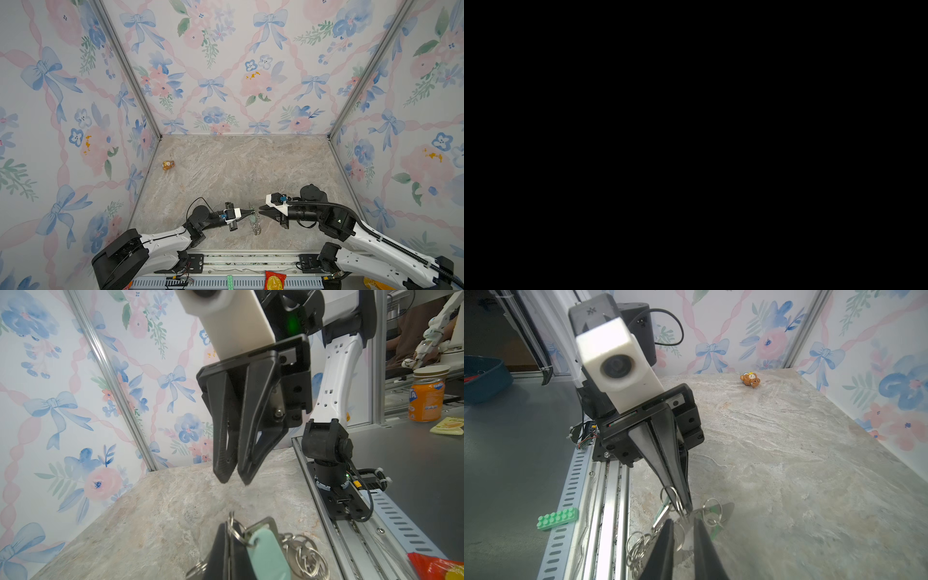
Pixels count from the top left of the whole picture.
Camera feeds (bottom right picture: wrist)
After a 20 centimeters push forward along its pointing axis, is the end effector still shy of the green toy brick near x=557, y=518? no
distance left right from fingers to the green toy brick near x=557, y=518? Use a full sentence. Relative to the jaws, the side-to-side position of the green toy brick near x=557, y=518 is 23.7 centimeters left.
